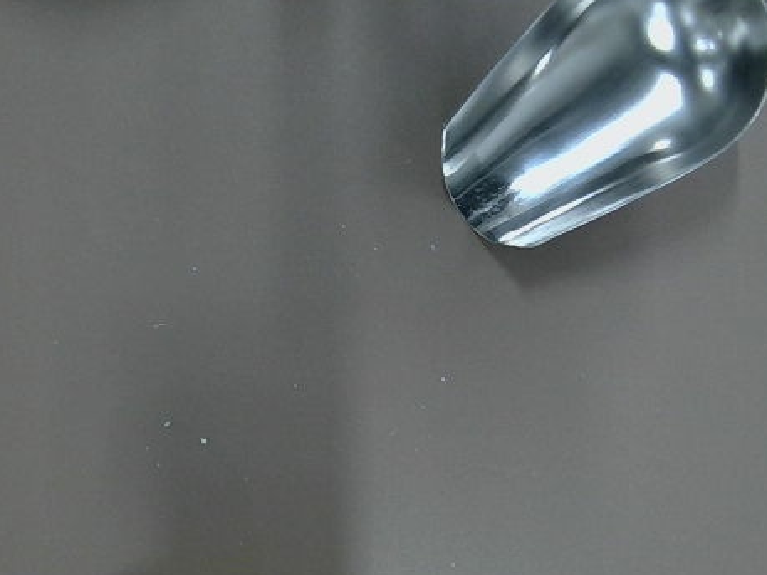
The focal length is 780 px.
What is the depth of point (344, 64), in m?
0.37
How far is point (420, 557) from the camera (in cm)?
36.4
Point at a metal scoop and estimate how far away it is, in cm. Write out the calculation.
Location: (615, 96)
Edge pixels: (557, 0), (714, 156)
Size in the image = sqrt((714 - 557)**2 + (156 - 0)**2) = 221 px
Physical size ~ 9.6 cm
Depth = focal length * physical size / size in the image = 780 * 9.6 / 221 = 33.9 cm
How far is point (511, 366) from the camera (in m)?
0.36
